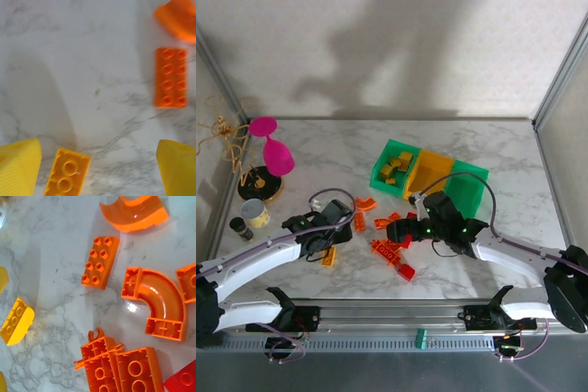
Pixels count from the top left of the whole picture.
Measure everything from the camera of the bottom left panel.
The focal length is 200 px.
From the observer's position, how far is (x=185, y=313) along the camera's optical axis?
17.0 cm

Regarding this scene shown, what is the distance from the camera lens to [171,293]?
0.181 meters

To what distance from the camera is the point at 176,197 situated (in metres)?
0.218

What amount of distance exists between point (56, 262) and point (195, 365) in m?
0.231

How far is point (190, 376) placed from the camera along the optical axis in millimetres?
143

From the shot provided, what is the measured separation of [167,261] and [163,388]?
0.120 m

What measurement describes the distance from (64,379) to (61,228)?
0.219m

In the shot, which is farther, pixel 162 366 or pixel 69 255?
pixel 69 255

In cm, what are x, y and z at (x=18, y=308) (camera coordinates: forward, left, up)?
(29.3, 11.3, -2.1)

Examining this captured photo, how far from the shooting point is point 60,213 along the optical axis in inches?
13.06

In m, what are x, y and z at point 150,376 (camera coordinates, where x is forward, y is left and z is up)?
(0.160, -0.042, -0.067)

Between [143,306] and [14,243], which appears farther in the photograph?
[14,243]

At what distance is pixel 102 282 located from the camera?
0.234 meters

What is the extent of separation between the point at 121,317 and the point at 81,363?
63 millimetres

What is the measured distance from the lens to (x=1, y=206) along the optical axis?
0.430 meters

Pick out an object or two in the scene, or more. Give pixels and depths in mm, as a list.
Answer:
- flat orange brick (101, 261): 242 mm
- orange arch (135, 210): 229 mm

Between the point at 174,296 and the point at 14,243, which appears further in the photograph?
the point at 14,243

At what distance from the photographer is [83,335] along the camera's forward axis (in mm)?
240
